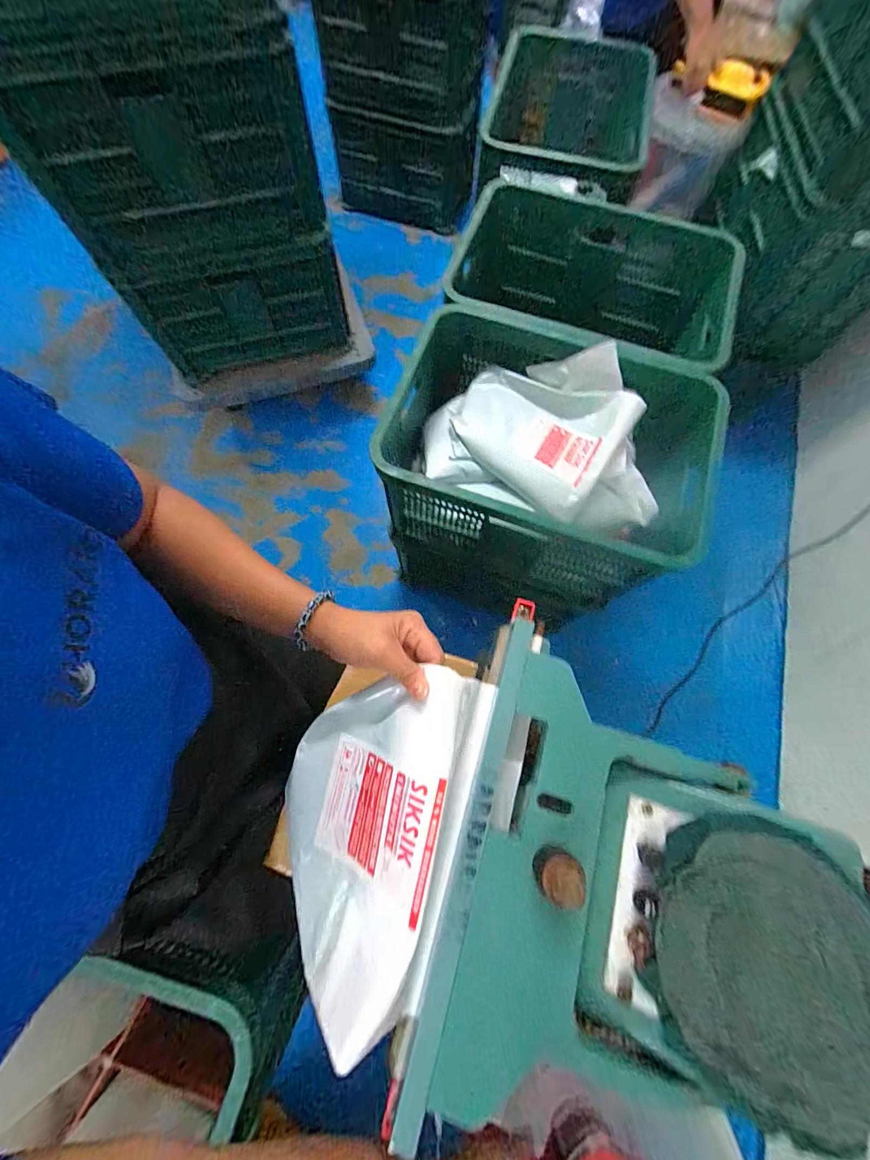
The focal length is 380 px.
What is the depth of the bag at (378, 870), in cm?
34.7
